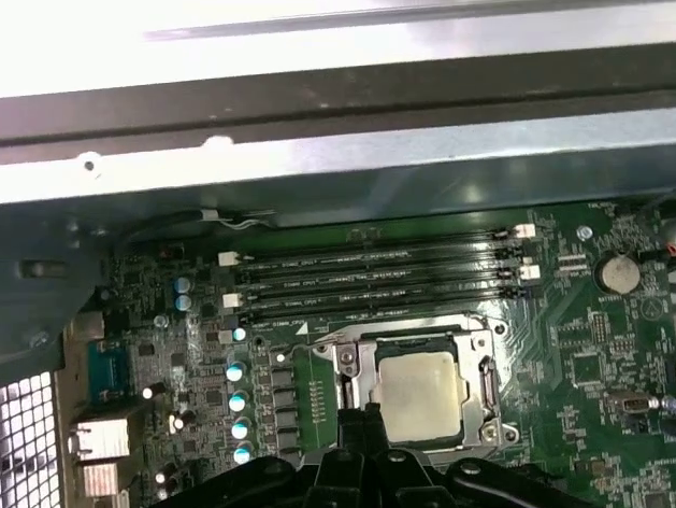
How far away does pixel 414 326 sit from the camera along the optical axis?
8.68 inches

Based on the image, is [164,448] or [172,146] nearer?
[172,146]

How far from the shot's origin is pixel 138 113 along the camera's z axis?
2.93 inches

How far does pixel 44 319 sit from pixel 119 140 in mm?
110

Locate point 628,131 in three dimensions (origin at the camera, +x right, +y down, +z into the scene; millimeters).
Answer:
(53, -22, 78)

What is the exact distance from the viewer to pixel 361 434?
5.10 inches

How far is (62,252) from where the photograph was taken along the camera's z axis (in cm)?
15.2

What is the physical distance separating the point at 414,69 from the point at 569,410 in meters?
0.22

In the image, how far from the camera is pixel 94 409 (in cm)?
19.9

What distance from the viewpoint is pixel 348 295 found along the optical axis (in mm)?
222

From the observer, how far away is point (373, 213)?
0.20 m

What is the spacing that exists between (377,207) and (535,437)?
5.87 inches

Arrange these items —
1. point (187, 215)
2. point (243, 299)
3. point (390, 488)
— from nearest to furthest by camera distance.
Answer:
point (390, 488) < point (187, 215) < point (243, 299)

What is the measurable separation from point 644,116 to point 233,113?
7.4 cm

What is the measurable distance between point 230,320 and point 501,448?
0.504 feet

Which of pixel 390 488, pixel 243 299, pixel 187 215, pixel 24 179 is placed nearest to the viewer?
pixel 24 179

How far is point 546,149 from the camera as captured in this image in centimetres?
7.7

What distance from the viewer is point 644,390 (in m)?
0.23

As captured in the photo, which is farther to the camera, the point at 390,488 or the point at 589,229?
the point at 589,229

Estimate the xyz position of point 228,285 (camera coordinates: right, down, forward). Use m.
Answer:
(-0.053, 0.015, 0.205)

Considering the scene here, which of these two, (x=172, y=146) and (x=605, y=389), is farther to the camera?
(x=605, y=389)

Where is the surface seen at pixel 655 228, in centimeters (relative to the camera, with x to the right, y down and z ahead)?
(17.2, -1.4, 22.9)

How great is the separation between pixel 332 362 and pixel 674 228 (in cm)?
20.9
